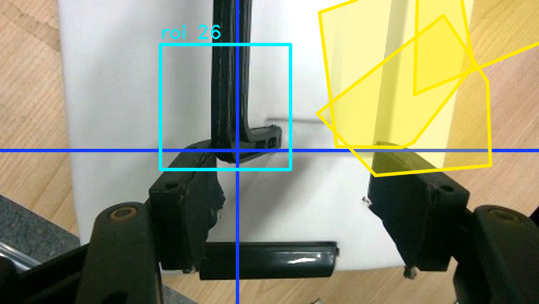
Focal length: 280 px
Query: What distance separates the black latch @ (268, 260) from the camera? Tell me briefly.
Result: 5.4 inches, roughly.
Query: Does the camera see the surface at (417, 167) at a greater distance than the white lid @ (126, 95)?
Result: no
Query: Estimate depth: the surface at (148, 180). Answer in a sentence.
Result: It's roughly 5.1 inches from the lens.
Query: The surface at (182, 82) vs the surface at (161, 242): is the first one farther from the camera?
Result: yes
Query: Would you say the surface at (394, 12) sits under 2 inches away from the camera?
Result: no
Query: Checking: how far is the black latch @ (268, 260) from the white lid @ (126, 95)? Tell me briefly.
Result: About 4.0 inches apart.
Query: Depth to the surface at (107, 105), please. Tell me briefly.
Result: Maybe 4.9 inches.
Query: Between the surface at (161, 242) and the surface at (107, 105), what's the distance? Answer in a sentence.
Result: That's roughly 3.2 inches.
